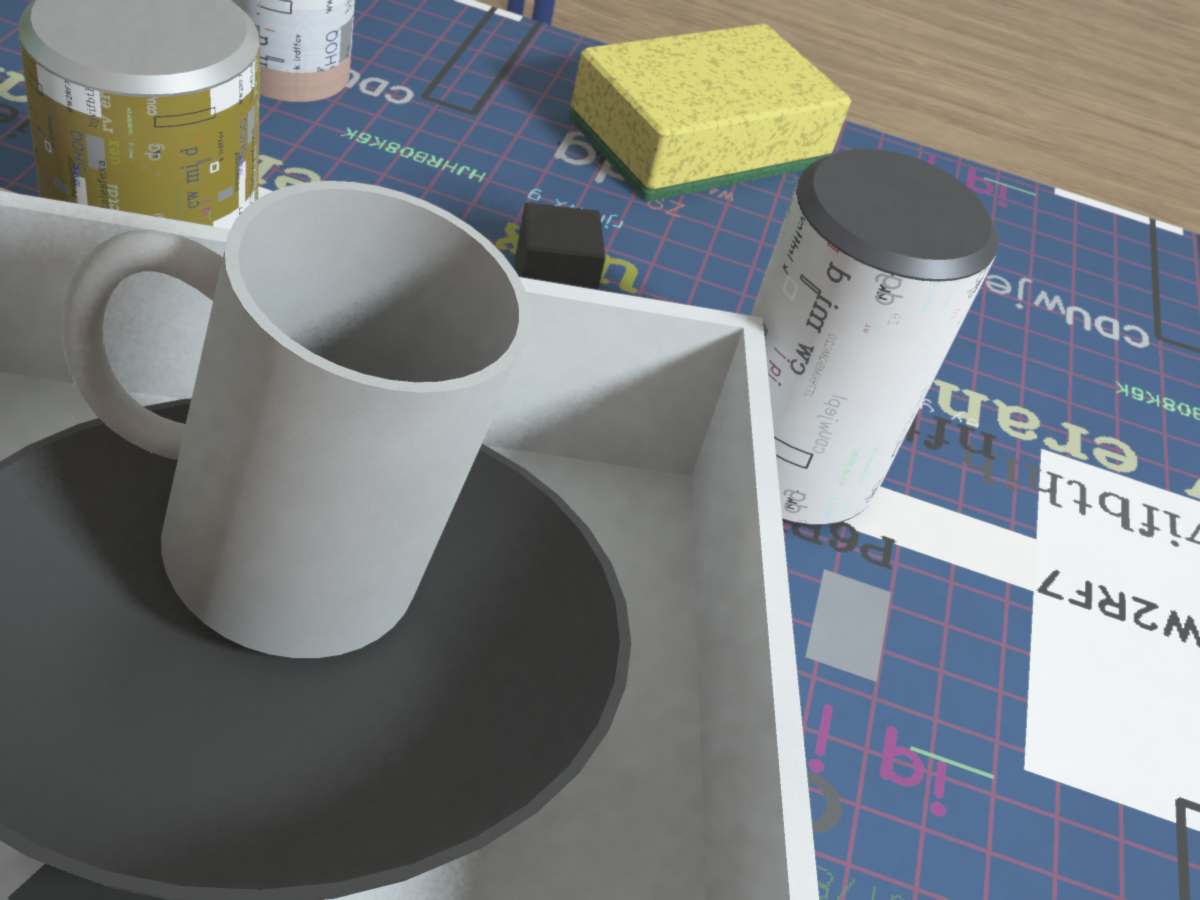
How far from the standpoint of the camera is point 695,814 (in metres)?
0.387

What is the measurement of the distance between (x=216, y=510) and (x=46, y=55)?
0.582 feet

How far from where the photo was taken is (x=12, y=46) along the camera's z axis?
596 mm

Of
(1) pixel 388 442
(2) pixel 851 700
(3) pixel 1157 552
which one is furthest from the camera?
(3) pixel 1157 552

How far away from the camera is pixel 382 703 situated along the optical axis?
352 millimetres

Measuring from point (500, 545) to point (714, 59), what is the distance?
0.334m

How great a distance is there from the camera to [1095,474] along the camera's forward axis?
532 mm

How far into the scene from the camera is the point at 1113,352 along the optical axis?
59.3 centimetres

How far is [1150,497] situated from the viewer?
0.529 meters

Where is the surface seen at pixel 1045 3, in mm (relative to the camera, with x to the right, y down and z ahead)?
(878, -880, 2614)

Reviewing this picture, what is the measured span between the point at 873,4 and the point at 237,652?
2362mm

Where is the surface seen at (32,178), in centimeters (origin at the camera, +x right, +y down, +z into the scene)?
(-22.9, -10.9, 53.5)

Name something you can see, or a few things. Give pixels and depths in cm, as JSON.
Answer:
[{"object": "can", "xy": [862, 318], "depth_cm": 40.9}]

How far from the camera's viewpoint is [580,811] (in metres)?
0.381

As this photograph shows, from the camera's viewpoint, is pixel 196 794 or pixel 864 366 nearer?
pixel 196 794

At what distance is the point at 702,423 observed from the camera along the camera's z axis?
46.5 centimetres

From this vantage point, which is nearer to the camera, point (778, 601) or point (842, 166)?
point (778, 601)

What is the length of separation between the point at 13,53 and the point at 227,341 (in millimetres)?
378
